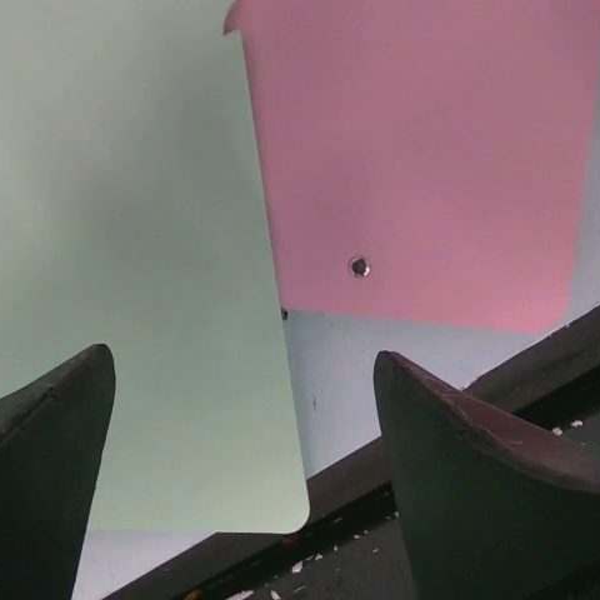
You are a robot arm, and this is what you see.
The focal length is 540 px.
For the fingers to line up with the green folder at x=53, y=118, the hand should shift 85 mm left.
The forward distance from the fingertips along the tool axis to the green folder at x=53, y=118 is 137 mm.
